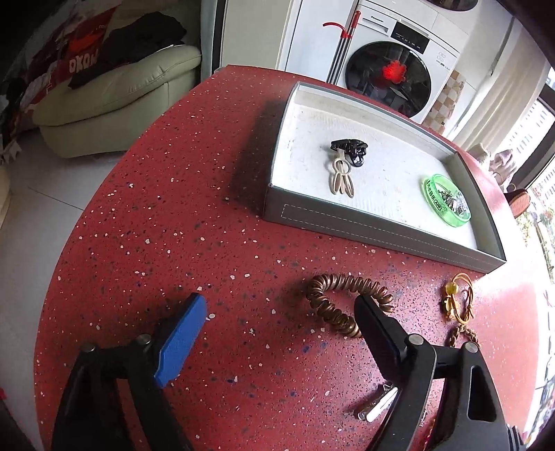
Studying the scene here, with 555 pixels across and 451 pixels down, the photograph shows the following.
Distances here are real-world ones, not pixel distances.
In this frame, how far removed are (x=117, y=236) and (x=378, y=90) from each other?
1280mm

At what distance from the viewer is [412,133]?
0.253 m

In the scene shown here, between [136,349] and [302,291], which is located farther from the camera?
[302,291]

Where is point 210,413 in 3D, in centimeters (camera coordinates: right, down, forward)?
(-4.0, 10.2, 8.8)

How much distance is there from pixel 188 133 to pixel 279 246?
164 millimetres

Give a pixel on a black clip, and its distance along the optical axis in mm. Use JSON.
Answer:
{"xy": [350, 151], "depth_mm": 195}

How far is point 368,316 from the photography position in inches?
3.69

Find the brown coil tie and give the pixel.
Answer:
(330, 307)

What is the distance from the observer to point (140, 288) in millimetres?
118

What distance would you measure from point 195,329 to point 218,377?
3.5 cm

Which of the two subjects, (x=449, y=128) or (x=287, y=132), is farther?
(x=449, y=128)

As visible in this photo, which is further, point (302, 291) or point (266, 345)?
point (302, 291)

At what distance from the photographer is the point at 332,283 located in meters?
0.131

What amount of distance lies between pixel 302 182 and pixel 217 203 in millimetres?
73

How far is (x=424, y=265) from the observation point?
6.38 inches

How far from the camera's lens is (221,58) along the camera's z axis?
673mm

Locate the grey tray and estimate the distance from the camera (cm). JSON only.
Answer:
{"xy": [347, 222], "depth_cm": 13.9}

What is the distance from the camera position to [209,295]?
0.124 meters

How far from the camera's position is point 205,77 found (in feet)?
2.513

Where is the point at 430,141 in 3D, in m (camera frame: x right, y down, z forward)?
(0.241, -0.153, 0.253)
